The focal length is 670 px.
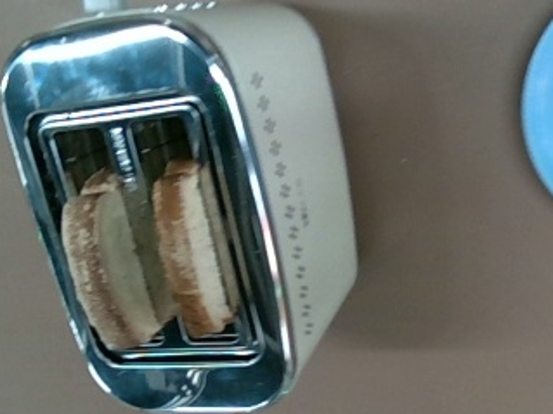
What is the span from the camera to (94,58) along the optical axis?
0.381 m

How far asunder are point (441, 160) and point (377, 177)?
0.054 m

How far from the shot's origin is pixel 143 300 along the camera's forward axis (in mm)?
409

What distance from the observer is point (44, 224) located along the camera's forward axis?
1.414 feet

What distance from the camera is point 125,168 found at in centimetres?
39.9

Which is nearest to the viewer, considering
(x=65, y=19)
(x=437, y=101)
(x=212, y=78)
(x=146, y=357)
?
(x=212, y=78)

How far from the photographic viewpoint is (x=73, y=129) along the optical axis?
0.400 metres

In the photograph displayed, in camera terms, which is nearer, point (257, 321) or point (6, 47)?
point (257, 321)

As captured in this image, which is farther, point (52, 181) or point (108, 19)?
point (52, 181)

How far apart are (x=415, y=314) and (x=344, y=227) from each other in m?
0.116

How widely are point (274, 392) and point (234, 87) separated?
186 millimetres

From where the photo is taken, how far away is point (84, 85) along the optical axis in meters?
0.388

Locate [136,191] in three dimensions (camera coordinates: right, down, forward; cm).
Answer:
(-8.0, -0.8, 40.1)

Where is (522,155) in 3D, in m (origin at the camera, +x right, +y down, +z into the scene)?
(0.186, -0.040, 0.492)

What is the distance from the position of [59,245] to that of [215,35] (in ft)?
0.535

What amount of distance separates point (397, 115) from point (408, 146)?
1.00 inches

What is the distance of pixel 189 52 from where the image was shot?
0.361 meters

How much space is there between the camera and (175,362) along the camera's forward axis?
42.8 cm

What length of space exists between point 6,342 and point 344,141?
435mm

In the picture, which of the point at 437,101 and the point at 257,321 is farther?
the point at 437,101

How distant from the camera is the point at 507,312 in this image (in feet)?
1.749

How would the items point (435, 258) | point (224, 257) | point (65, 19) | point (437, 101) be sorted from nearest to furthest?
point (224, 257) → point (437, 101) → point (435, 258) → point (65, 19)

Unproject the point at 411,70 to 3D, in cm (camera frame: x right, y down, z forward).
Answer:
(10.2, -10.2, 50.2)
